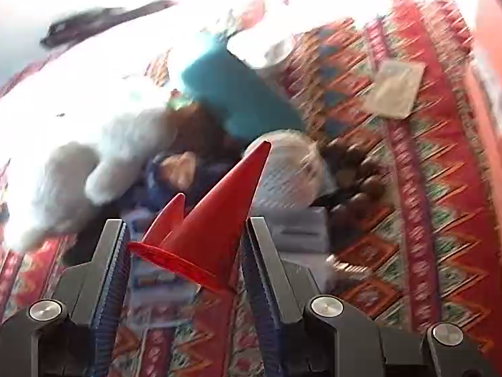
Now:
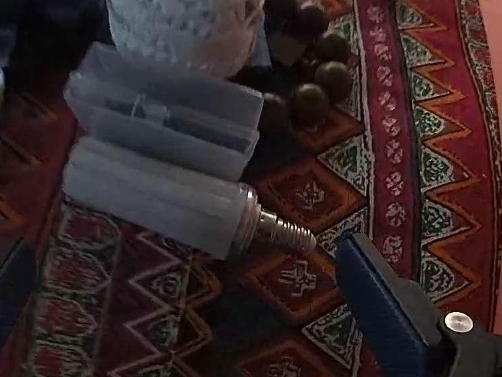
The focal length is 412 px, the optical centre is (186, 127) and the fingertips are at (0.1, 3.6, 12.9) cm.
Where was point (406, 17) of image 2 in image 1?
[419, 127]
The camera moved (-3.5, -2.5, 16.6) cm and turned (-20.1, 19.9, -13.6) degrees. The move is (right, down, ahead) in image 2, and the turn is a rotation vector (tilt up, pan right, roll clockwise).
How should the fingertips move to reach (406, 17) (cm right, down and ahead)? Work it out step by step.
Same point in image 1: (419, 127)
Lens distortion: large, but it has little effect on this depth
With the camera's turn undone = (419, 127) rotated by (20.1, -19.9, 13.6) degrees = (272, 21)
Disparity in x = 272 - 406 = -134 px
Pixels from centre = 272 - 186 = 86 px
Depth = (focal length * move right - pixels from centre * move ahead) / disparity = (412 * (-3.5) - 86 * 16.6) / (-134) = (-1442 - 1427.6) / (-134) = -2869.6 / (-134) = 21.4 cm
Right of the camera ≈ 13.1 cm
Down from the camera ≈ -6.5 cm
From the fingertips = (right, down, depth) - fingertips = (13.1, -6.5, 21.4) - (0.1, 3.6, 12.9) = (13.0, -10.1, 8.5) cm
If I closed now, would that point be between the fingertips? no
